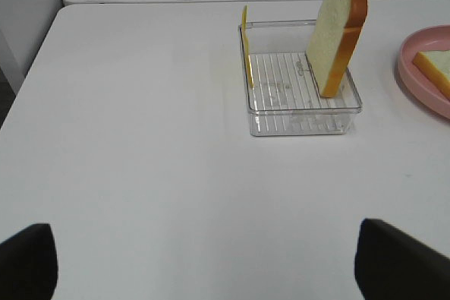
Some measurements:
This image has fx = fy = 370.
**remaining gripper advance to the slice at pixel <342, 13>?
(a) 37.2 cm
(b) 23.2 cm
(c) 14.4 cm**
(a)

**Left of the end effector or right of it, where's the slice at pixel <342, 13>?
(a) left
(b) right**
(b)

**In the gripper frame, how far must I translate up or down so I'm aligned with the slice at pixel <342, 13>?
(a) up: 6.4 cm
(b) down: 6.4 cm**
(a)

